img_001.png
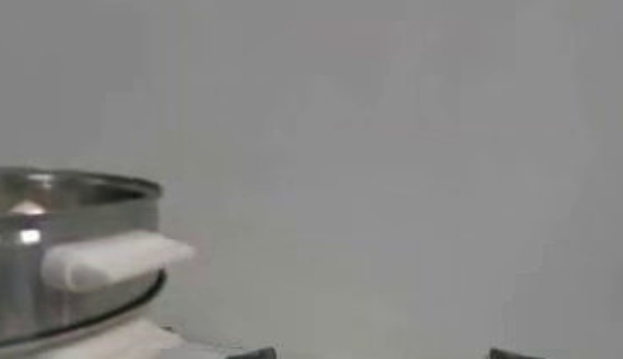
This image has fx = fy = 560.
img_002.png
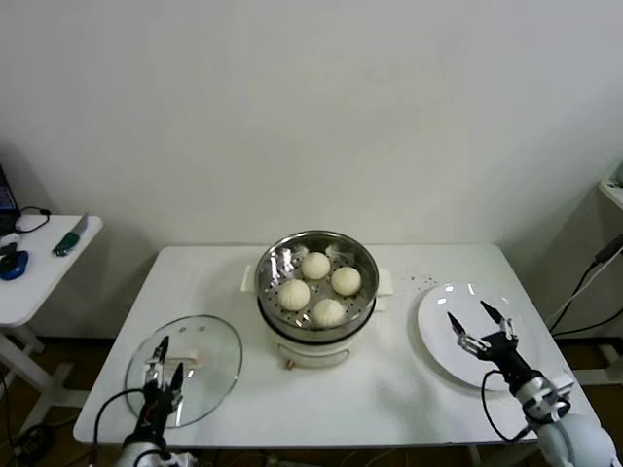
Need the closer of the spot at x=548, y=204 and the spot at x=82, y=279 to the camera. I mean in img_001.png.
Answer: The spot at x=82, y=279 is nearer the lens.
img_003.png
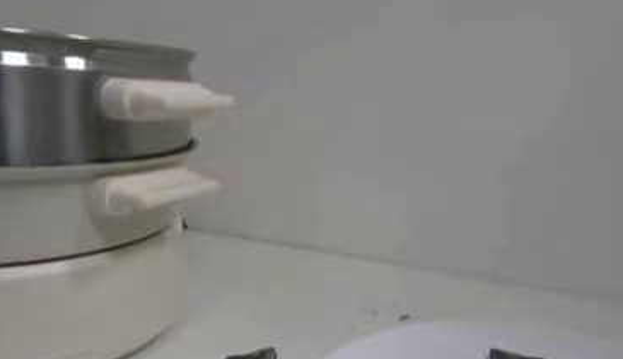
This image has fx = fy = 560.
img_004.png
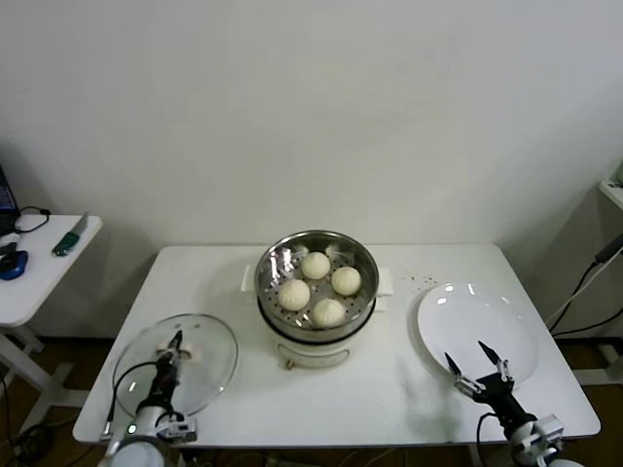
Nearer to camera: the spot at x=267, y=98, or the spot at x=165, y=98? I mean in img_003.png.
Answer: Pretty sure it's the spot at x=165, y=98.
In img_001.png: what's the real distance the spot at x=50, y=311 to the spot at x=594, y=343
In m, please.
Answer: Around 0.489m, point to point.
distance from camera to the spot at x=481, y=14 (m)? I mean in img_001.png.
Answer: Somewhere near 0.551m.
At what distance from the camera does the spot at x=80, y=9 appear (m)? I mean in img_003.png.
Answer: Estimated at 0.767m.
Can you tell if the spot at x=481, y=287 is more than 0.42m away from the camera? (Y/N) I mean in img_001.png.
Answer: Y
